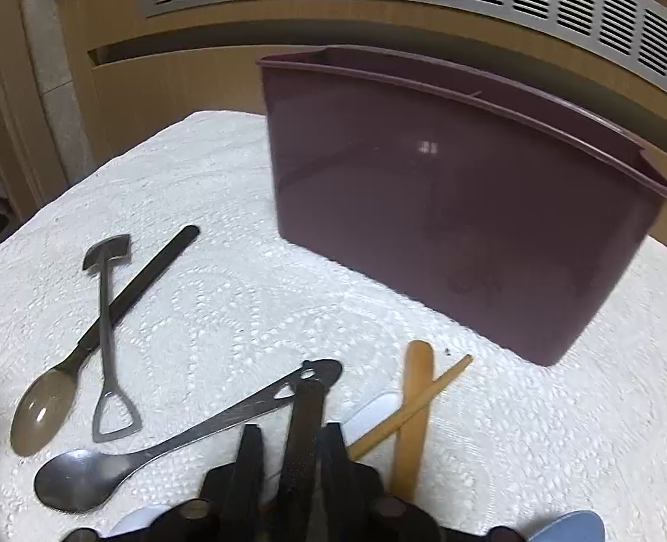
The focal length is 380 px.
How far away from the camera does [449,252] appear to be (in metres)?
0.160

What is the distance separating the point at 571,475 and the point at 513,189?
0.117m

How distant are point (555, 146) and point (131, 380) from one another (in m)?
0.191

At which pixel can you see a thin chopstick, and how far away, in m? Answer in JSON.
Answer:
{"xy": [409, 408], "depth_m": 0.138}

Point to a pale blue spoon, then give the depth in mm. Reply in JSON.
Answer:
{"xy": [573, 541], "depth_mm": 87}

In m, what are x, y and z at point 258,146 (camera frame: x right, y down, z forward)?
(-0.064, -0.114, 0.325)

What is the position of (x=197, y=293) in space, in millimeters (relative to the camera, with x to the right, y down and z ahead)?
(-70, 10, 186)

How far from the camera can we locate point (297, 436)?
0.126 metres

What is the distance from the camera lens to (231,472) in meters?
0.092

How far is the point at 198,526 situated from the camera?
63mm

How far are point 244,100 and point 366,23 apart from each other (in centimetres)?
16.4

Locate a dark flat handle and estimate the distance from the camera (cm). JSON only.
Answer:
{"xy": [299, 464], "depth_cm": 11.8}

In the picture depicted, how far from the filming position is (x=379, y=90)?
0.135m

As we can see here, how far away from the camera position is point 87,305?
0.580ft

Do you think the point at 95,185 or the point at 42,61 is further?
the point at 42,61

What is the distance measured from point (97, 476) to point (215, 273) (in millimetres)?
120

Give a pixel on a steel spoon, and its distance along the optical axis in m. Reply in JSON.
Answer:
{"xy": [172, 445], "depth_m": 0.124}

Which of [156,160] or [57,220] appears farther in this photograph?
[156,160]

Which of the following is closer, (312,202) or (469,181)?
(469,181)

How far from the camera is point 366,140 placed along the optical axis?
15.3 centimetres

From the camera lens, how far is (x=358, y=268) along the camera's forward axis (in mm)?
198
